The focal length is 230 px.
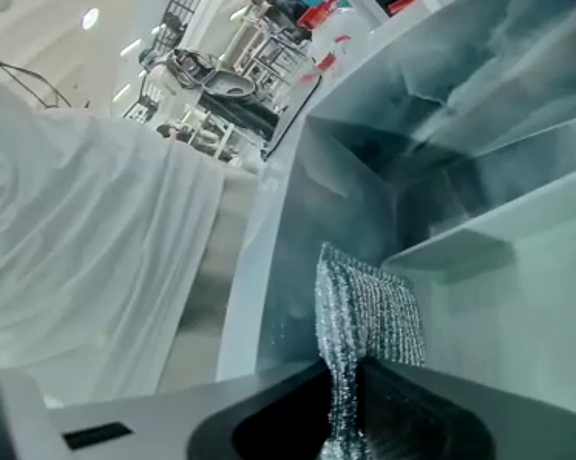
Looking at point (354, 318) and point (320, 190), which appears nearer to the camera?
point (354, 318)

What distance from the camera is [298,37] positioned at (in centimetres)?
244.9

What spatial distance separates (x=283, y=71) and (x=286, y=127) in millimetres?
4230

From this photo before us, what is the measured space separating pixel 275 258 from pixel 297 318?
0.104 feet

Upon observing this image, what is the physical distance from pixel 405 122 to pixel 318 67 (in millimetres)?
627

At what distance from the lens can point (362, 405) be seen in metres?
0.086

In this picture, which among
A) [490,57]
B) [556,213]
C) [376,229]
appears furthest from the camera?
[376,229]

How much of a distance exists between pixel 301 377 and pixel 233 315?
0.060 meters

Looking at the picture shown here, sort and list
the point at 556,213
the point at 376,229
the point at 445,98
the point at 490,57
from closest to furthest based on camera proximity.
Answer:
1. the point at 556,213
2. the point at 490,57
3. the point at 445,98
4. the point at 376,229

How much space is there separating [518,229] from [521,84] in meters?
0.103

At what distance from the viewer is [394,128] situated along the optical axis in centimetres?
16.0

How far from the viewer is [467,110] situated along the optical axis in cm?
12.5

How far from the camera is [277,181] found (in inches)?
6.07

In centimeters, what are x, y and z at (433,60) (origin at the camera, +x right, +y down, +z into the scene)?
(8.1, -10.7, 10.8)

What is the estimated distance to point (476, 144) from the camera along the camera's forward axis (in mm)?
144

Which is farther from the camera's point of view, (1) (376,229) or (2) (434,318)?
(1) (376,229)

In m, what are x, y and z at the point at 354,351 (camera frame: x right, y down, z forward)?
(0.028, 0.055, 0.094)

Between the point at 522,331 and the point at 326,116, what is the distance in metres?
0.195

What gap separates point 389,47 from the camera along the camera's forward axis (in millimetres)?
111

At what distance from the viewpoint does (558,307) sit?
0.216 feet

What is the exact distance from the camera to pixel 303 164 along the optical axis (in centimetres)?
15.1

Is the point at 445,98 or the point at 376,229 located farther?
the point at 376,229

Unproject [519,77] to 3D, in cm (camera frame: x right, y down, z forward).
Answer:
(14.0, -10.6, 8.9)
